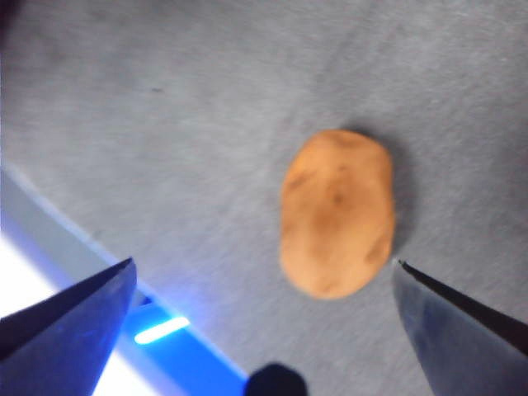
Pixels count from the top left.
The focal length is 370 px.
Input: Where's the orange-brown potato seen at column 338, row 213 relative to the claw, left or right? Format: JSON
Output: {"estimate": "right"}
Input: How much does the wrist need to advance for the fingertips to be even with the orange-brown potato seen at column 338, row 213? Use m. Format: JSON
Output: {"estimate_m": 0.056}
